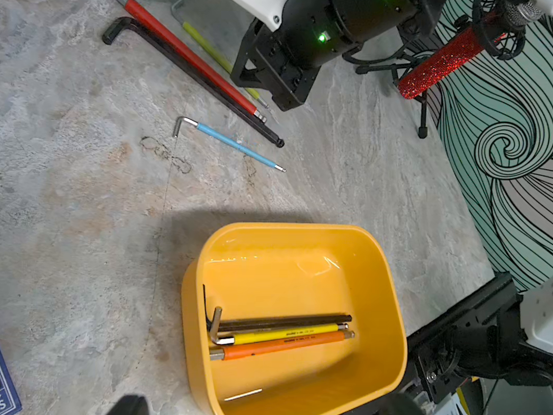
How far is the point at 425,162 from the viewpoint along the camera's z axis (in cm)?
68.8

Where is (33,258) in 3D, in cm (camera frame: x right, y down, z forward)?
(-19.0, 3.7, 26.5)

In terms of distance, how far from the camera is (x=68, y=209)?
0.954ft

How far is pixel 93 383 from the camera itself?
0.861 feet

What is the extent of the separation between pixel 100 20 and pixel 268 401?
1.316 feet

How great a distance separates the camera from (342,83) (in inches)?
23.60

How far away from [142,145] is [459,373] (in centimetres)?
51.6

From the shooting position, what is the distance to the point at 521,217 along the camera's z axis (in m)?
0.73

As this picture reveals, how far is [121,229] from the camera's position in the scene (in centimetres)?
31.2

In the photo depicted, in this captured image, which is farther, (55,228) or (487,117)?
(487,117)

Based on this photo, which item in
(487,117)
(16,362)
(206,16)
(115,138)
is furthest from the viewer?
(487,117)

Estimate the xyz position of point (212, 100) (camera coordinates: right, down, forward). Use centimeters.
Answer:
(-7.8, -12.0, 41.9)

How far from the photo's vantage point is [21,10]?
0.32 m

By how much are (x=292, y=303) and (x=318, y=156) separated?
205 millimetres

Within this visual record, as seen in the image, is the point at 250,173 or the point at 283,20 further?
the point at 250,173

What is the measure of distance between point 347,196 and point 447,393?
0.956 feet

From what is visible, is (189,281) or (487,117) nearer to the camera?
(189,281)

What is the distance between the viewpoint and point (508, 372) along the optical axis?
0.45m

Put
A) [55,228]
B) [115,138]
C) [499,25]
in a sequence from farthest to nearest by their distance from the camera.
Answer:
[499,25] → [115,138] → [55,228]

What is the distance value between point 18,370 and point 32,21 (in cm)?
28.8

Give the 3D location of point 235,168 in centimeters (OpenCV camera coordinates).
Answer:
(-4.9, -4.2, 40.8)

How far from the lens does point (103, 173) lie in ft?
1.04

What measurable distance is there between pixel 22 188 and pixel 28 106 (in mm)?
72
